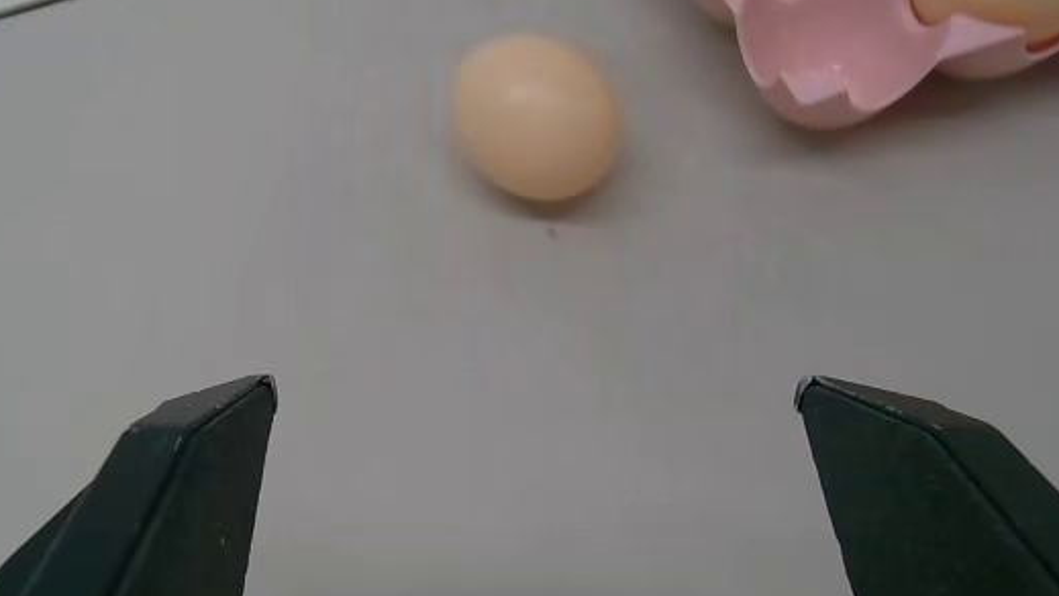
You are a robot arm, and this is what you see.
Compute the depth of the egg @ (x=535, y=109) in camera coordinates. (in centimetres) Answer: 19.1
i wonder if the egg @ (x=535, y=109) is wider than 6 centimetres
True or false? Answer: False
